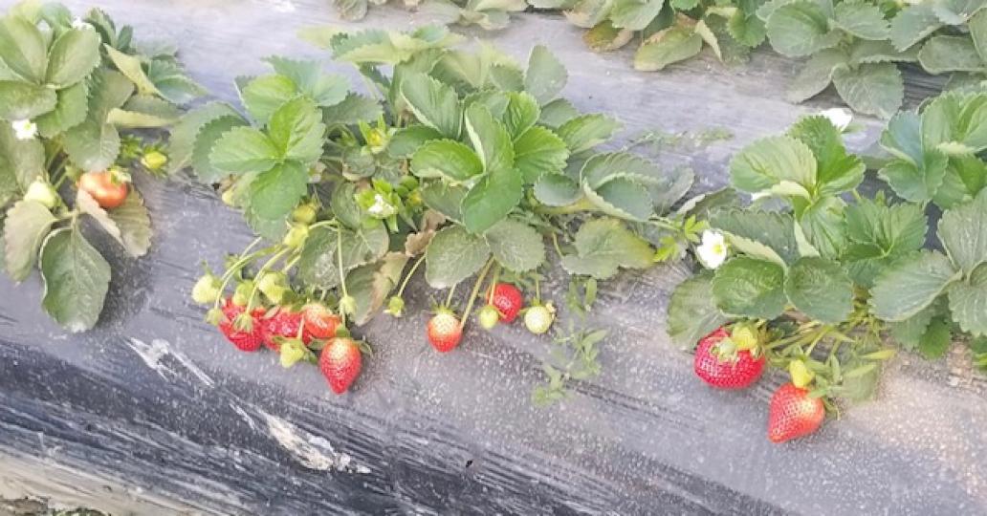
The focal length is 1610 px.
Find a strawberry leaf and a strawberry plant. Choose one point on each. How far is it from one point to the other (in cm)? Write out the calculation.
Strawberry leaf: pixel (73, 279), depth ≈ 101.8 cm
Strawberry plant: pixel (422, 184), depth ≈ 93.6 cm
Difference in the image plane ≈ 23.1 cm
Depth difference = 101.8 - 93.6 = 8.2 cm
Total distance = √(difference in the image plane² + depth difference²) = √(23.1² + 8.2²) = 24.5 cm
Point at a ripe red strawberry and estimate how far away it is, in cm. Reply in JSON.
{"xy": [726, 365], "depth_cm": 86.0}
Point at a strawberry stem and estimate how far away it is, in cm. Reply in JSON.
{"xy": [474, 293], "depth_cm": 93.1}
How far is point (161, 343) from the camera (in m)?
1.021
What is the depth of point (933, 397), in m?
0.844
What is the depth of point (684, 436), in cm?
88.2
